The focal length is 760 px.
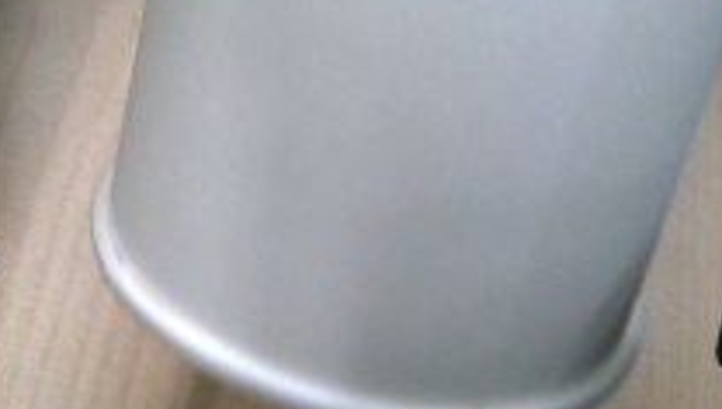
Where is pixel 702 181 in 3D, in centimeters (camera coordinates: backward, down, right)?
(-22.2, -0.6, 9.4)

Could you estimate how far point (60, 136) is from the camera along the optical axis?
0.622 ft

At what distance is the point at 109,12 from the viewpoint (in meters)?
0.205

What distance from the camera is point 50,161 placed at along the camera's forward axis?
0.187 metres

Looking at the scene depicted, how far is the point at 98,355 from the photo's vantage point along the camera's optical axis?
0.567 ft

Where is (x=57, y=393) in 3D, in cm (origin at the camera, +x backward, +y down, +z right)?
(-16.8, 4.4, -7.1)

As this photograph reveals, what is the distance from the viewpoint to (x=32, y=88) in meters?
0.193

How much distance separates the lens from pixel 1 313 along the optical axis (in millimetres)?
171

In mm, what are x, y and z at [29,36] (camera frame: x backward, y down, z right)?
(-198, -46, -91)

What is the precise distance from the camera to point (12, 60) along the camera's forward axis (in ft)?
0.637

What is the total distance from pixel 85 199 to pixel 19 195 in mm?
17

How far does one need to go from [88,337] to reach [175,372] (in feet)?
0.074

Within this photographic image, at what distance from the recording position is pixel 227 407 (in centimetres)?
17.5

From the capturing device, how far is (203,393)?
0.573 ft
